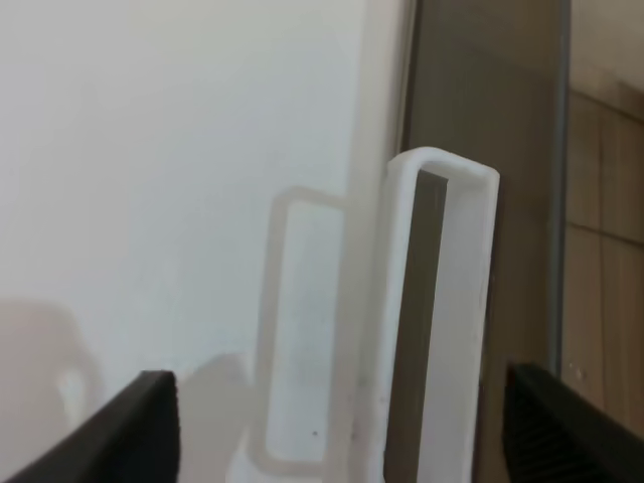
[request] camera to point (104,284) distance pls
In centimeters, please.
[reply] 17.9 centimeters
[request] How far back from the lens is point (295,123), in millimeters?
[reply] 217 millimeters
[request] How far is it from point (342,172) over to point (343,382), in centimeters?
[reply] 7.7 centimeters
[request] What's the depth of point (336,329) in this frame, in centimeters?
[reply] 21.7 centimeters
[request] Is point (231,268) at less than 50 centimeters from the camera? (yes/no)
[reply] yes
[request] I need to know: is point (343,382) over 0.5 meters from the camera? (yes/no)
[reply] no
